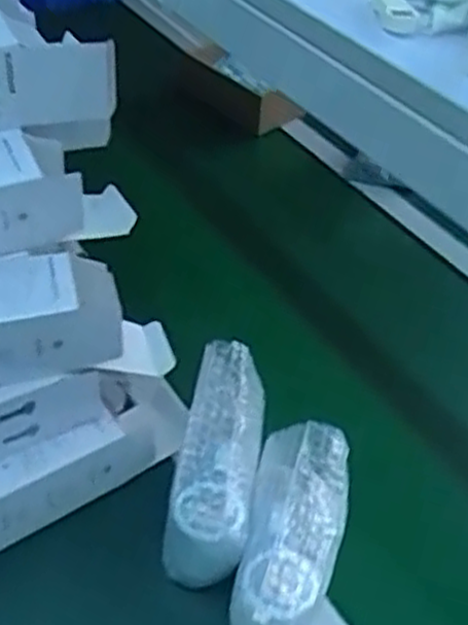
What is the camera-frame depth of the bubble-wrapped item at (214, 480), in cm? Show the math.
Opposite edges: (235, 340), (197, 588)
Physical size across the view ≈ 22.1 cm
Apparent size = √((235 − 197)² + (588 − 340)²) = 251 px
Focal length ≈ 810 px
Depth = focal length × physical size / apparent size = 810 × 22.1 / 251 = 71.3 cm
